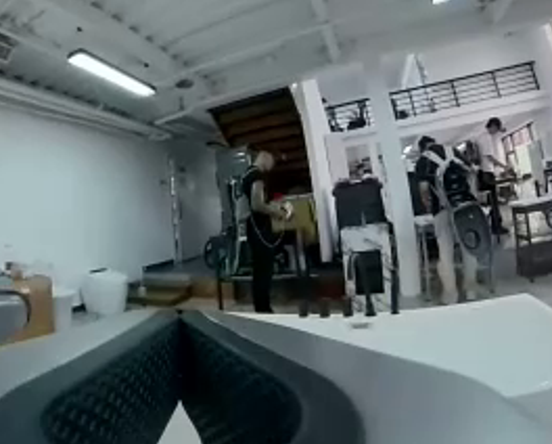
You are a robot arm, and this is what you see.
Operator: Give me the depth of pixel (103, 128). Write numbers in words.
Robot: Three hundred sixty-nine centimetres
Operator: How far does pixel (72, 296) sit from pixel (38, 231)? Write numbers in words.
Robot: Eighty-six centimetres
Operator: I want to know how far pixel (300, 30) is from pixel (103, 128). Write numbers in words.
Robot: Two hundred eighty-seven centimetres
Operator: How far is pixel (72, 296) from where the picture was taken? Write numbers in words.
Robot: Two hundred sixty centimetres
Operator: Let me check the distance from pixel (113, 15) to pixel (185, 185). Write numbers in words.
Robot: Three hundred forty-four centimetres
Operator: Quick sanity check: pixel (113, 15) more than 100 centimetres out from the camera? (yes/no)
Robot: Yes
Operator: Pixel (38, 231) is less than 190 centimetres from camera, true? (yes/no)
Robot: No
